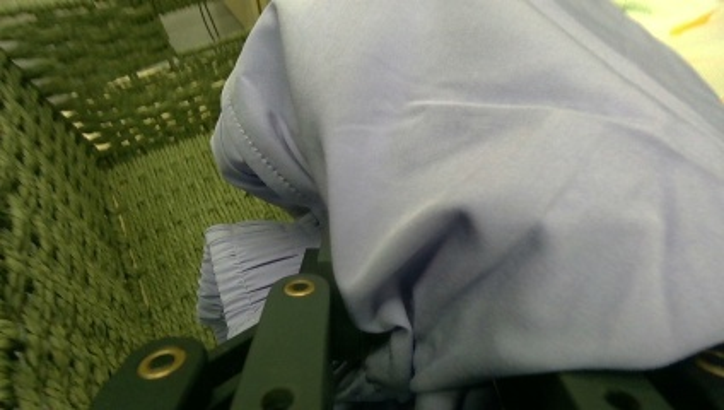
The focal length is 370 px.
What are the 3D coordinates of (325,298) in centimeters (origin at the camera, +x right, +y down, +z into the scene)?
(-0.7, 1.7, 6.9)

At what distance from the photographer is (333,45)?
8.1 cm

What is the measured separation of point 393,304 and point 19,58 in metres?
0.265

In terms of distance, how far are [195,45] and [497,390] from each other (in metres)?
0.287

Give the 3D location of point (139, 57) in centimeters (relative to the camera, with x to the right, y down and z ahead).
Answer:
(-14.7, -9.8, 24.3)

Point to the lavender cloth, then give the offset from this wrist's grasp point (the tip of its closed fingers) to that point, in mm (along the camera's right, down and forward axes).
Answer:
[513,197], offset (15, -9, -54)

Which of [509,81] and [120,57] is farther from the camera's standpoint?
[120,57]

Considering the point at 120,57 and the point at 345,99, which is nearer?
the point at 345,99

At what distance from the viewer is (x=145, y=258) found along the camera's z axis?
238mm

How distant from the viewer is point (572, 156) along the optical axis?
61 mm

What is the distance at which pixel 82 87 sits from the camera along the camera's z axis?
238mm

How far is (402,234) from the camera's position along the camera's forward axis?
67 mm

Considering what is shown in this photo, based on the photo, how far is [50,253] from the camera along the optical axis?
149 mm

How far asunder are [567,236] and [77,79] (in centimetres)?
28.9

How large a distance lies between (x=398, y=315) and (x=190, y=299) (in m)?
0.188

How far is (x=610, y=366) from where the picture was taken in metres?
0.055

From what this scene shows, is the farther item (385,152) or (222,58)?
(222,58)

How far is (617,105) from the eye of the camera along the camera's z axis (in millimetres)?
64
